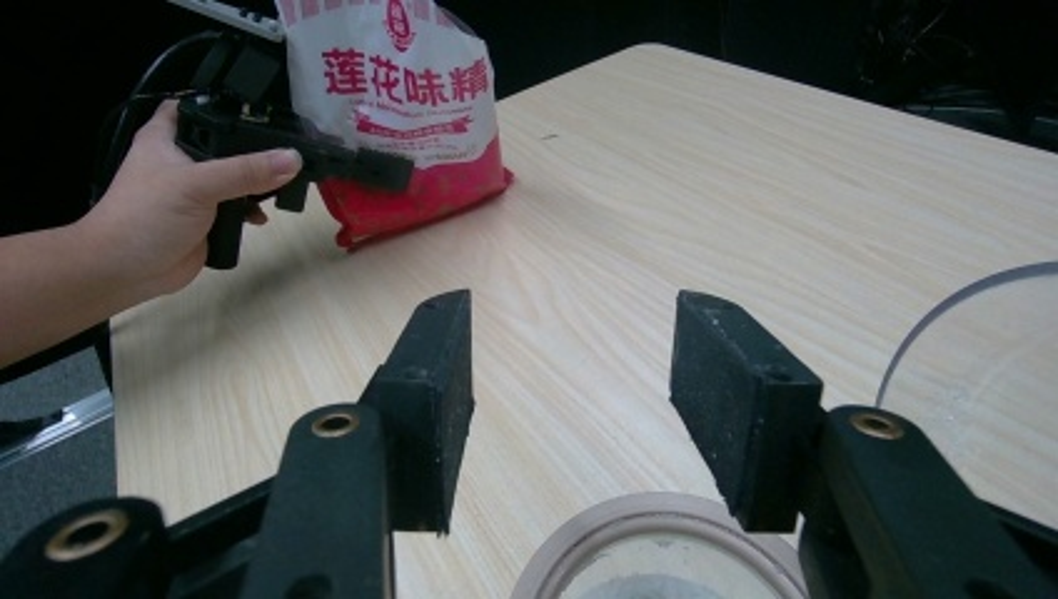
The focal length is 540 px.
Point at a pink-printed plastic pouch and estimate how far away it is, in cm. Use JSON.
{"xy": [388, 61], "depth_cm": 32.2}
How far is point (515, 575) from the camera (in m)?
0.222
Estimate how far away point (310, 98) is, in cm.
32.2
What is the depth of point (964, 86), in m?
1.546
